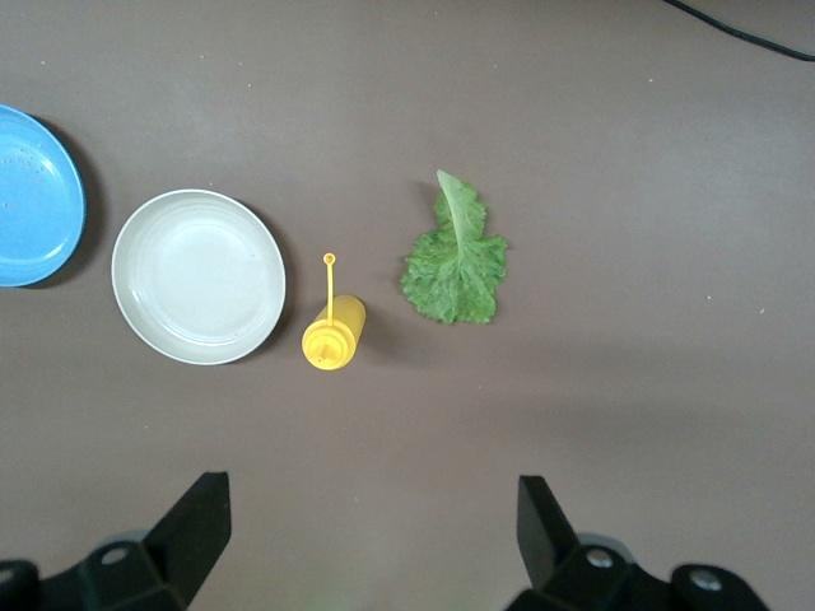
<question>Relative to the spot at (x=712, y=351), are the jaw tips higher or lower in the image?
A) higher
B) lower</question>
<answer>B) lower</answer>
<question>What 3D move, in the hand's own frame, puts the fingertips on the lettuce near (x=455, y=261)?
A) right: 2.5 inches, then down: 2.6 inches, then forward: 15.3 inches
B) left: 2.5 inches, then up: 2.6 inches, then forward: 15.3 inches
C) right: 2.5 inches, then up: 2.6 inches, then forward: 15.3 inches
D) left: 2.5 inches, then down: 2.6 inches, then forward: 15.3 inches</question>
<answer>C) right: 2.5 inches, then up: 2.6 inches, then forward: 15.3 inches</answer>
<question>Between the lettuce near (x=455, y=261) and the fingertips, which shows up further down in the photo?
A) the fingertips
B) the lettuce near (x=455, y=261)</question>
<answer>A) the fingertips</answer>
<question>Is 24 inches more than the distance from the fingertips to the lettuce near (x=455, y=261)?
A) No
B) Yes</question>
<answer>B) Yes</answer>
